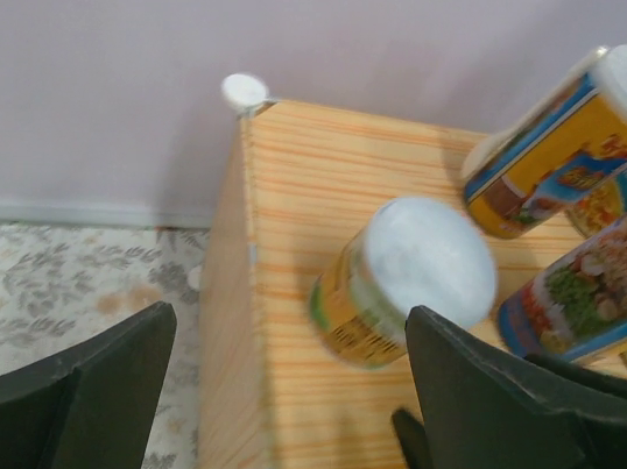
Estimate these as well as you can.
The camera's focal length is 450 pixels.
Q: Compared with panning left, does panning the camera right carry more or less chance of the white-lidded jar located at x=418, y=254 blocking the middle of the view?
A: more
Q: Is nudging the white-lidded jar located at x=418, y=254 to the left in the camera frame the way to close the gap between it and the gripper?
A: yes
